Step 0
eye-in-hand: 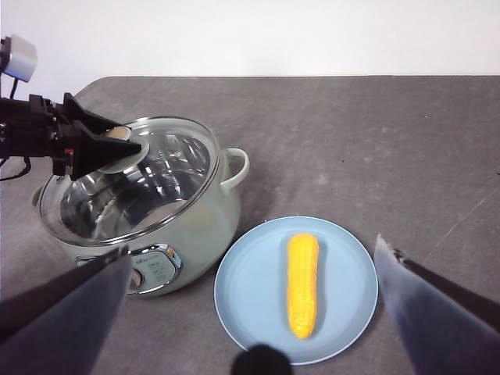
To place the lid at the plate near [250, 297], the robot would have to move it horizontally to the right in the image.
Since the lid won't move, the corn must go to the left in the image to meet it.
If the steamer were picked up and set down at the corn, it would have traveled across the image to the right.
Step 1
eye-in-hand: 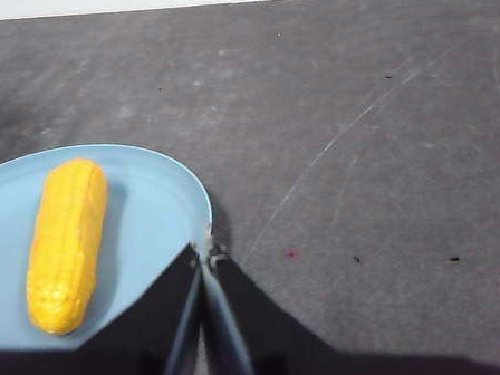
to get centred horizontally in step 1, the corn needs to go right.
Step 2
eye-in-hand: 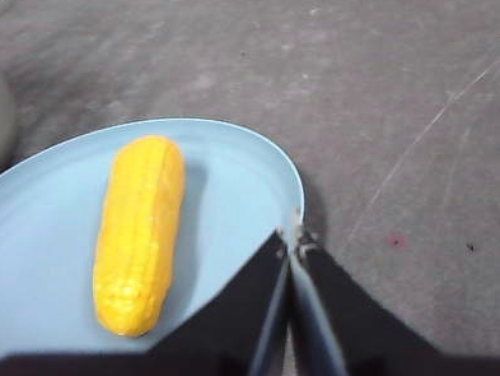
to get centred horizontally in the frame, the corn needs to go right.
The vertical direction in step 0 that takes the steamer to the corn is down.
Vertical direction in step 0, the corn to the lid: up.
